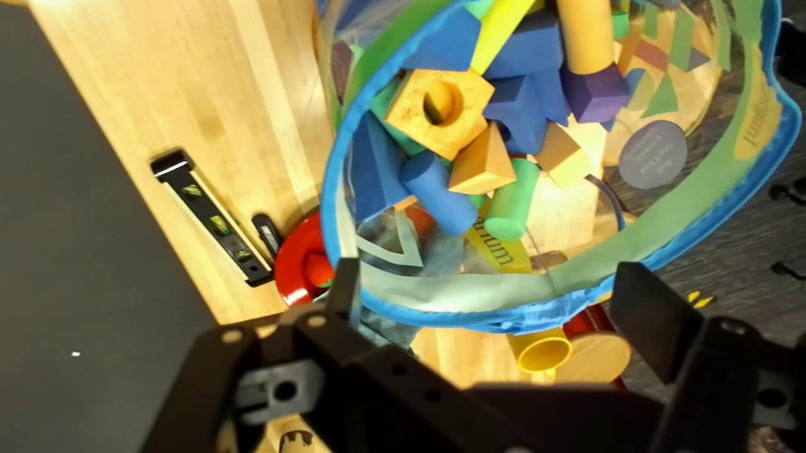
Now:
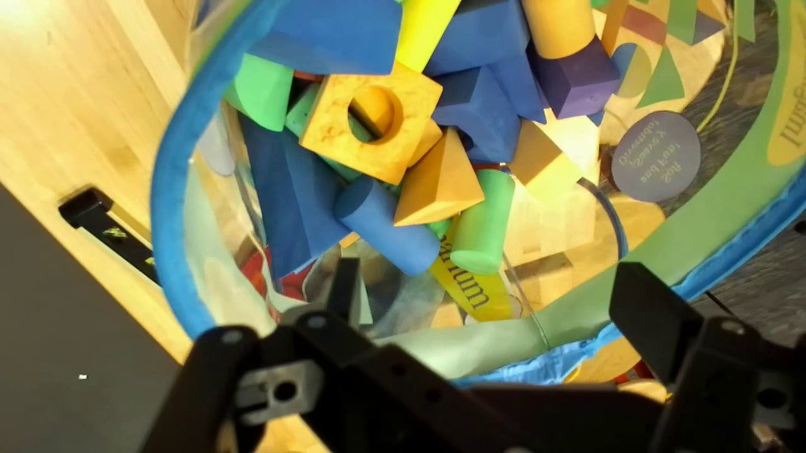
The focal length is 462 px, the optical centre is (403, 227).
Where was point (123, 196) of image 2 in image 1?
[204, 159]
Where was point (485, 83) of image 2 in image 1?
[527, 88]
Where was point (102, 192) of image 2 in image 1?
[188, 154]
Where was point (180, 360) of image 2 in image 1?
[219, 319]
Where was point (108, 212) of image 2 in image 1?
[191, 172]
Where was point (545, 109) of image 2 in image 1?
[568, 116]
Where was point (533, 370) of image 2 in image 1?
[547, 309]
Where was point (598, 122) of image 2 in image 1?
[609, 128]
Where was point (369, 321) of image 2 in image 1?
[420, 264]
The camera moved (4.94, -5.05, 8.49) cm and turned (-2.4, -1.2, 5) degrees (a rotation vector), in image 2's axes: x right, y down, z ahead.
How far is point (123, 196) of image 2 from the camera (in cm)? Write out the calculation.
In image 1: (204, 159)
Lens distortion: small
Corrected for the turn = (204, 159) rotated by (2.4, 1.2, -5) degrees = (208, 157)
Disparity in x = 208 − 123 = 85 px
Pixels from centre = 208 − 403 = -195 px
Depth = (focal length × move right − pixels from centre × move ahead) / disparity = (462 × 4.94 − (-195) × 8.49) / 85 = (2282.28 − (-1655.55)) / 85 = 3937.83 / 85 = 46.3 cm
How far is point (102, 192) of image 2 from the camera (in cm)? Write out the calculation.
In image 1: (188, 154)
Lens distortion: small
Corrected for the turn = (188, 154) rotated by (2.4, 1.2, -5) degrees = (192, 153)
Disparity in x = 192 − 102 = 90 px
Pixels from centre = 192 − 403 = -211 px
Depth = (focal length × move right − pixels from centre × move ahead) / disparity = (462 × 4.94 − (-211) × 8.49) / 90 = (2282.28 − (-1791.39)) / 90 = 4073.67 / 90 = 45.3 cm
